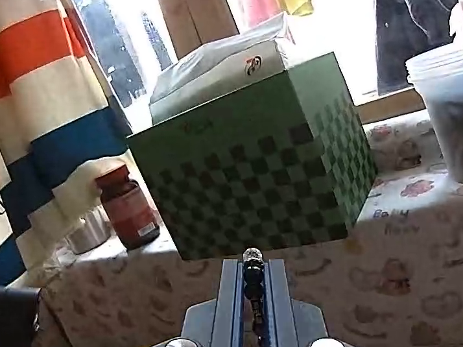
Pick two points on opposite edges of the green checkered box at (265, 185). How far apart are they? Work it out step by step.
Real size ~ 13.2 cm
Edge pixels: (228, 92), (290, 247)
Apparent size = sqrt((290 - 228)**2 + (247 - 92)**2) = 167 px
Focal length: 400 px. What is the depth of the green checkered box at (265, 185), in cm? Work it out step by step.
Distance from the camera = focal length * real size / apparent size = 400 * 13.2 / 167 = 31.6 cm
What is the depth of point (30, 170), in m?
0.434
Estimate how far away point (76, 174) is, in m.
0.466
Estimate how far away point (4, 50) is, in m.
0.401
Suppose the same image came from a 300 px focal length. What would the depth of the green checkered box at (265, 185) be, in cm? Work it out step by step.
Distance from the camera = focal length * real size / apparent size = 300 * 13.2 / 167 = 23.7 cm
